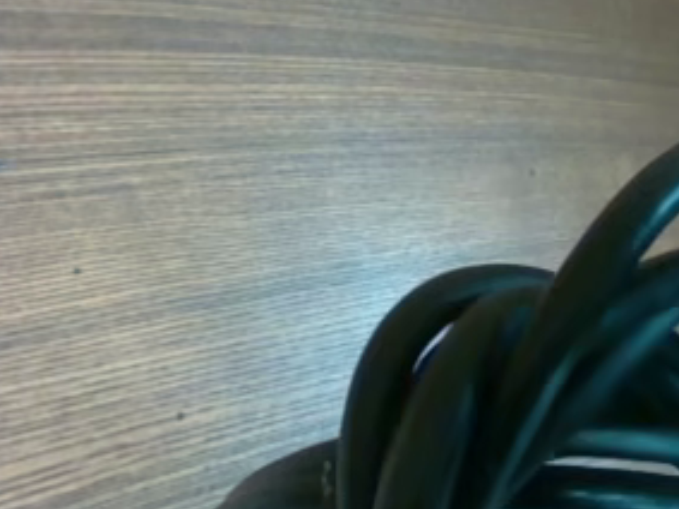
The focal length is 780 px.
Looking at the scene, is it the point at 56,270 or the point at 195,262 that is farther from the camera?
the point at 195,262

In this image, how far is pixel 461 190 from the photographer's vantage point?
38.5 centimetres

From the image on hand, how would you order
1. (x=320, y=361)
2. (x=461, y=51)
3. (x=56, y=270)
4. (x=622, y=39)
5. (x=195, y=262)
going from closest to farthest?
(x=56, y=270), (x=195, y=262), (x=320, y=361), (x=461, y=51), (x=622, y=39)

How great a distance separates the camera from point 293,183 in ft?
1.095

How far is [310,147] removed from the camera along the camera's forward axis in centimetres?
34.1

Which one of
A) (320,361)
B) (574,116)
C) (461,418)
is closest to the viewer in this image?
(461,418)

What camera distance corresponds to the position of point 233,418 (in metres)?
0.303

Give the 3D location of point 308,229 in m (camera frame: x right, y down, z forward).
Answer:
(-0.013, -0.011, 0.334)

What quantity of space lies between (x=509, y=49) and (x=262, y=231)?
18.7 centimetres

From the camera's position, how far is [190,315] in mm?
300

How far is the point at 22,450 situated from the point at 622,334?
23.3 cm

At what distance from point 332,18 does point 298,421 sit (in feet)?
0.589

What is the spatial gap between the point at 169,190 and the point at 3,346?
8.1 cm

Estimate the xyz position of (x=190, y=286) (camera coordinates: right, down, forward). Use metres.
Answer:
(-0.056, 0.012, 0.302)

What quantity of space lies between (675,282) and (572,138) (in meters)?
0.375

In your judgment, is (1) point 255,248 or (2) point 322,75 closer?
(1) point 255,248

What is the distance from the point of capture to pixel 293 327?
0.324 metres

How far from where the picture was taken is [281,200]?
0.329 meters

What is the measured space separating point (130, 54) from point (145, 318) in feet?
0.327

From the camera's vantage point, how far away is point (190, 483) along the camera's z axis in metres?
0.290

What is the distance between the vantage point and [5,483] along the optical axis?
0.258m

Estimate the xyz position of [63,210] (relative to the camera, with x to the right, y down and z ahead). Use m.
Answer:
(-0.096, -0.015, 0.281)

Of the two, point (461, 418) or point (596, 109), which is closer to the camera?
point (461, 418)
